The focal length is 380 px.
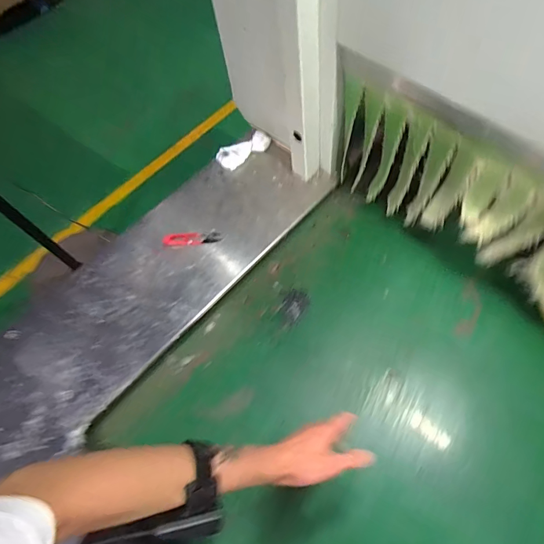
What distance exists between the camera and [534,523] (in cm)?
47.3

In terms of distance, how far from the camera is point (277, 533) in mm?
508

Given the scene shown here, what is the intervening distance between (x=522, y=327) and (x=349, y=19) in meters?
0.538

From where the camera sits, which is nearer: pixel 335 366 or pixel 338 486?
pixel 338 486

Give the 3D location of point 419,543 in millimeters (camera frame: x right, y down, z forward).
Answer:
(208, 381, 485)

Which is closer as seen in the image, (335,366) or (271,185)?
(335,366)

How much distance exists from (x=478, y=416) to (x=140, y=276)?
607mm

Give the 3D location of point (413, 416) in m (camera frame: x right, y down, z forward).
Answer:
(0.225, 0.229, 0.563)

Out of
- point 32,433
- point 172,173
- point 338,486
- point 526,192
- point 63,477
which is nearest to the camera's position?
point 63,477

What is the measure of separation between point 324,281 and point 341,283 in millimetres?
32

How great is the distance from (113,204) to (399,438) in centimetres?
139.9

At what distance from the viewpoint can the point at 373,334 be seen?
636 mm

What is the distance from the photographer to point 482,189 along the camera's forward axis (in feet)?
1.733

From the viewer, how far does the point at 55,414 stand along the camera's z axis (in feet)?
1.971

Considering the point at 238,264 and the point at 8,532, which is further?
the point at 238,264

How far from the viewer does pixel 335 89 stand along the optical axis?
611 mm

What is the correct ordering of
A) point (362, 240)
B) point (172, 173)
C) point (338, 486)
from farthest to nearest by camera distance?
point (172, 173) > point (362, 240) > point (338, 486)

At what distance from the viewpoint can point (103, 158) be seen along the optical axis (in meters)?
1.579

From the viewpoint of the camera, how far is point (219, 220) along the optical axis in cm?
74.5

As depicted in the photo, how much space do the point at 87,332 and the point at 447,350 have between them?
1.961ft

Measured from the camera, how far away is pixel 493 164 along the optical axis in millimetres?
490

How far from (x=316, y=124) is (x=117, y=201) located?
1.130 m

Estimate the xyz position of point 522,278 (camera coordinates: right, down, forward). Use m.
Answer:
(0.401, 0.012, 0.570)
